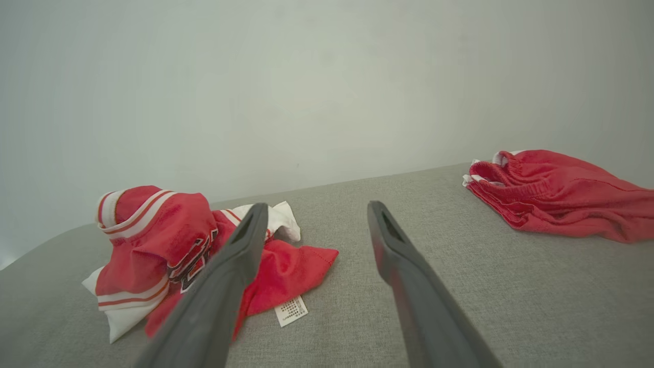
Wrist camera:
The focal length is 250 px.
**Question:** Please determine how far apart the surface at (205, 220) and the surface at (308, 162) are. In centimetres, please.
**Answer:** Close to 39.4cm.

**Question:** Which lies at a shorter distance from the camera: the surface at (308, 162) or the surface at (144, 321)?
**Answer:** the surface at (144, 321)

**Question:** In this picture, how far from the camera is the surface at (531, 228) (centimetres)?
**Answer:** Around 24.8cm.

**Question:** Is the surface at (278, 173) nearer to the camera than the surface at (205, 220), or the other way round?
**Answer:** The surface at (205, 220) is closer to the camera.

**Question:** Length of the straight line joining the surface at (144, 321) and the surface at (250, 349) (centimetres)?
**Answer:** Somewhere around 12.6cm.

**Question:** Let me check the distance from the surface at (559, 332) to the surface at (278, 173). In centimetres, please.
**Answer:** My estimate is 57.2cm.

